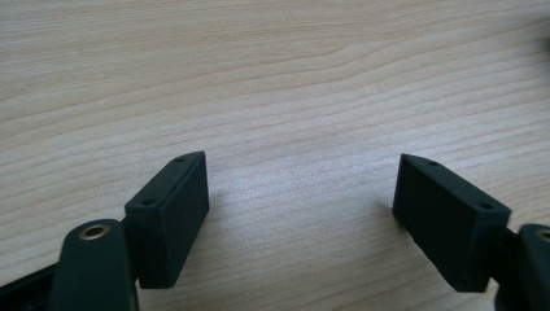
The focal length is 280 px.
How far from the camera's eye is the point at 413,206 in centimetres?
8.3

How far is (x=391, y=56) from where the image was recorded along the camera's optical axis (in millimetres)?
147

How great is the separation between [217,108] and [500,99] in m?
0.14

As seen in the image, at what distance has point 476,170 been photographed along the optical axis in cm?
11.5

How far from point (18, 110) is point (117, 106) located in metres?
0.04

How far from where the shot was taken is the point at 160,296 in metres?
0.09

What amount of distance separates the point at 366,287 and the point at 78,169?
0.392 feet

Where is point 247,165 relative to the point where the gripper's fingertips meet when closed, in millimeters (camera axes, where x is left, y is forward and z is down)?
(22, 3, -2)

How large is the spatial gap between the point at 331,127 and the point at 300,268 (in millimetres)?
61

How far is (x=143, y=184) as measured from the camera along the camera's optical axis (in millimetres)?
111

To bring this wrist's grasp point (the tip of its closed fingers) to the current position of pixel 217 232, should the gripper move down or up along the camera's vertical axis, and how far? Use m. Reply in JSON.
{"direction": "down", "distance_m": 0.022}

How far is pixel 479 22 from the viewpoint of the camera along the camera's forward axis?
0.527 ft

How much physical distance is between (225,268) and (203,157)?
40mm

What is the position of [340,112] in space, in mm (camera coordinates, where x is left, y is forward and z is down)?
(-31, 129, -20)

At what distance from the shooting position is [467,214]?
6.3 centimetres

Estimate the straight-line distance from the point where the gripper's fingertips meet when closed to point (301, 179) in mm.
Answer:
3

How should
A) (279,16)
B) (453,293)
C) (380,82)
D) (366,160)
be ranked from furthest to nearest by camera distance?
(279,16), (380,82), (366,160), (453,293)

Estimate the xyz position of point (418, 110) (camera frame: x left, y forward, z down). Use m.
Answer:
(-0.067, 0.129, -0.021)

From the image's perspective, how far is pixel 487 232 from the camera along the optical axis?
62mm

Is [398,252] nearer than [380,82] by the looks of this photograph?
Yes

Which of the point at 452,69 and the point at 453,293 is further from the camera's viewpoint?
the point at 452,69

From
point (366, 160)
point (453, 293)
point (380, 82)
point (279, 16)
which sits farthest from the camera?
point (279, 16)

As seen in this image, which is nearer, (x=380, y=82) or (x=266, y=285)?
(x=266, y=285)

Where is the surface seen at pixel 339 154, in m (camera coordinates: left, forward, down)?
(-0.028, 0.118, 0.000)

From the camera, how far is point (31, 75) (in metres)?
0.14

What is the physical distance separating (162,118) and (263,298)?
86 millimetres

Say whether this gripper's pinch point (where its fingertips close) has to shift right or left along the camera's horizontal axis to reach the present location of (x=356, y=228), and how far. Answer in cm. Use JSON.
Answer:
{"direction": "right", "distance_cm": 2.0}
